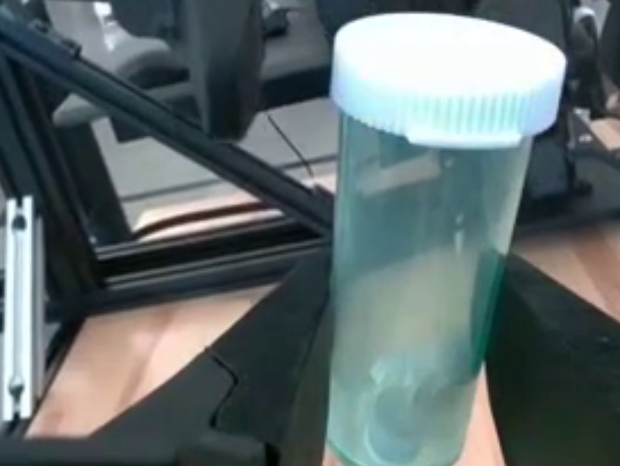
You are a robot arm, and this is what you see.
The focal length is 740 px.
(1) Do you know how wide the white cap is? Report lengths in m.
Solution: 0.026 metres
